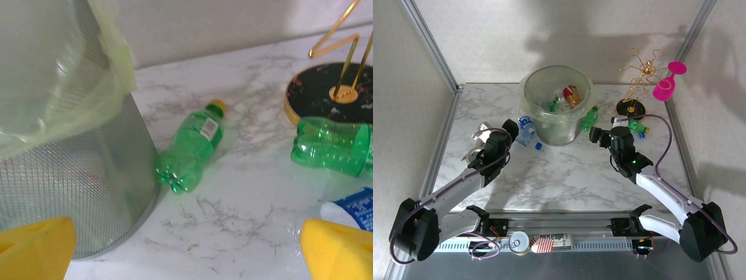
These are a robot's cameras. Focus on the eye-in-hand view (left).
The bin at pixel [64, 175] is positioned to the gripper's left.
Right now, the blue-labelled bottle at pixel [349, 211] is 18.0 cm from the gripper tips.
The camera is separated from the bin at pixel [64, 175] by 17.9 cm.
